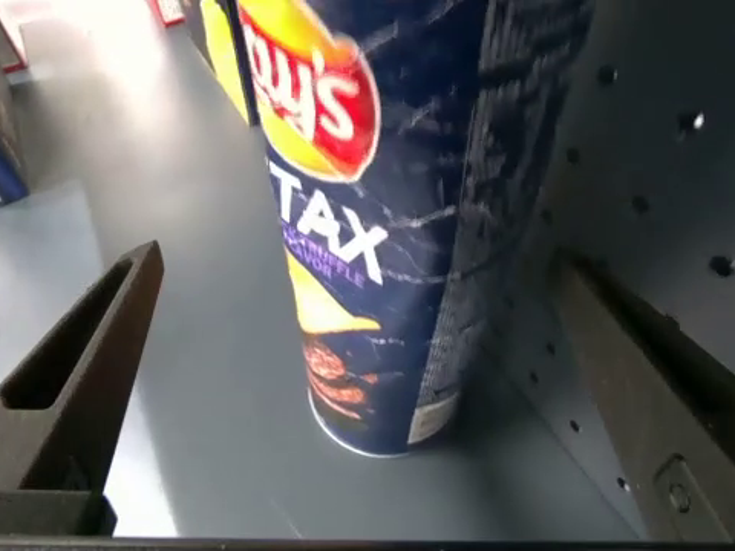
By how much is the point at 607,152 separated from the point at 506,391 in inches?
5.60

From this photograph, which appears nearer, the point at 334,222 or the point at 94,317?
the point at 94,317

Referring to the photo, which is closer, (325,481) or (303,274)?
(303,274)

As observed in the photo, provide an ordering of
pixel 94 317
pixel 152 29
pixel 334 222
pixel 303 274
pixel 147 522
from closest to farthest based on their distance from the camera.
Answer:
pixel 94 317 < pixel 334 222 < pixel 303 274 < pixel 147 522 < pixel 152 29

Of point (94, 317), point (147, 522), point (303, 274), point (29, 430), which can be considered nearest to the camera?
point (29, 430)

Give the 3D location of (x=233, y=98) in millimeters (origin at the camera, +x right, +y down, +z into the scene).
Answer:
(-103, -136, 375)

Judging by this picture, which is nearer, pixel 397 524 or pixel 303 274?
pixel 303 274

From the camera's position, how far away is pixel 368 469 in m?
0.228

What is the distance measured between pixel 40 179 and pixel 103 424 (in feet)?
1.032

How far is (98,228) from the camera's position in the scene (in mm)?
300

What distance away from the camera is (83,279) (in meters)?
0.277

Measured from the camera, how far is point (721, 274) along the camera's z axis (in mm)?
131

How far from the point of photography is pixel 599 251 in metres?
0.163

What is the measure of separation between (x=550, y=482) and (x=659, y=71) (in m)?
0.177

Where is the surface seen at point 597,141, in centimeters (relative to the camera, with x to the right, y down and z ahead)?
(6.3, -3.7, 14.3)

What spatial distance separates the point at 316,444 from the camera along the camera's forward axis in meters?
0.233

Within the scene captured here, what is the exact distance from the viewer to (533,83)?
0.088 m

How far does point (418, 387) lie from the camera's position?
16.8 cm

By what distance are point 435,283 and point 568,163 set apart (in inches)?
2.60

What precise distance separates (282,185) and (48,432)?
0.255ft

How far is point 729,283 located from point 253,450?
0.190 meters

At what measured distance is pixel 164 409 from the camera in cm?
23.6

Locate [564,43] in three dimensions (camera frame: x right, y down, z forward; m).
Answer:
(0.033, -0.039, 0.087)
